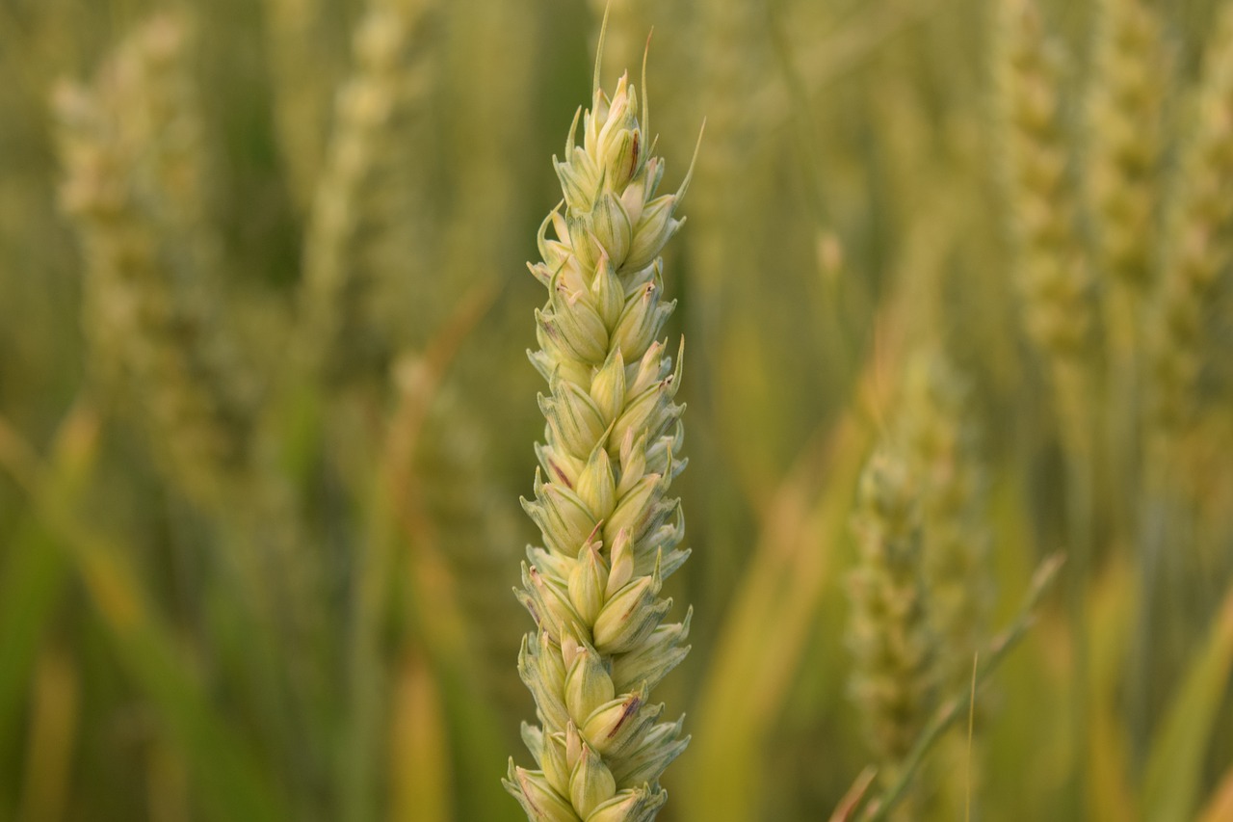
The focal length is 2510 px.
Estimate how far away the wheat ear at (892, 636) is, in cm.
37.9
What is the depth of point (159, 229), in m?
0.488
